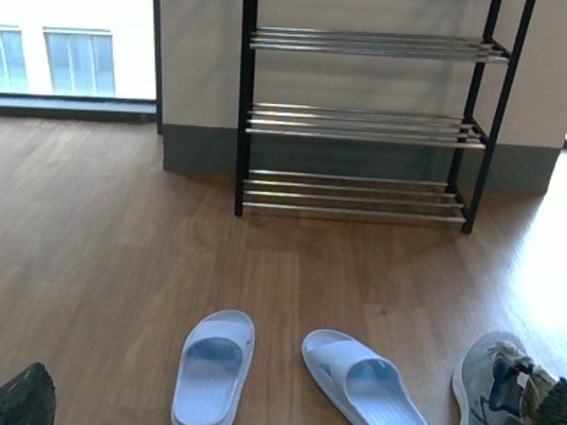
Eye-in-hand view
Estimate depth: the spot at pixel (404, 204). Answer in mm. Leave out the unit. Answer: 1274
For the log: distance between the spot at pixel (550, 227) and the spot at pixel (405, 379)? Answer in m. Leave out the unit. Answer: 0.588
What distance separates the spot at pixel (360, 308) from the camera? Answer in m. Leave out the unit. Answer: 0.952
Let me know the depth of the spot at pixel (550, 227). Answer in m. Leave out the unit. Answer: 1.229
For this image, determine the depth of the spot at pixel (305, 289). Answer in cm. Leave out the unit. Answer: 98.7
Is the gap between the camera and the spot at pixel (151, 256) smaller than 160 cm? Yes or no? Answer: Yes
